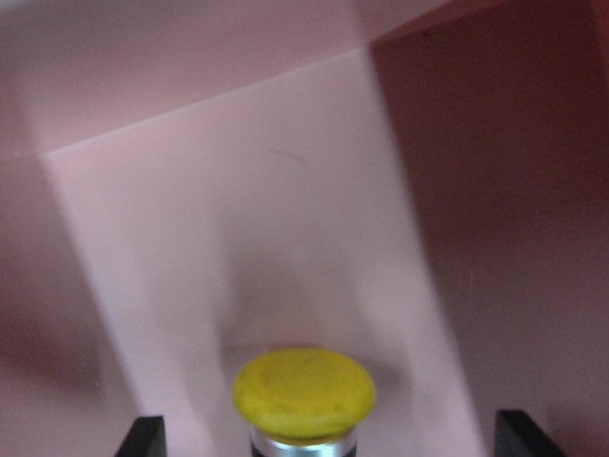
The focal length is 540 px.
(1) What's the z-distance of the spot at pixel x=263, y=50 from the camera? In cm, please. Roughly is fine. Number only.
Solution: 11
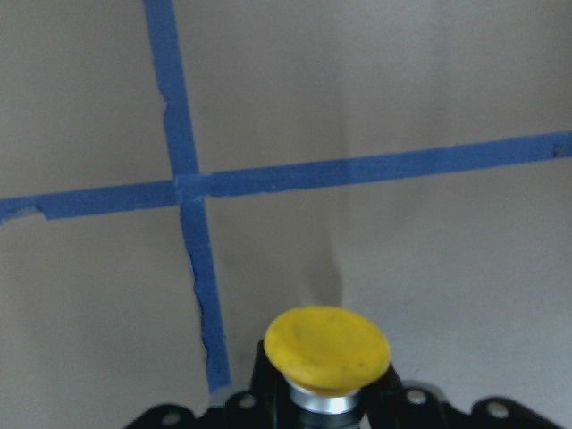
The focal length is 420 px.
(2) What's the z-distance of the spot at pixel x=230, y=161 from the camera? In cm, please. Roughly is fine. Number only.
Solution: 15
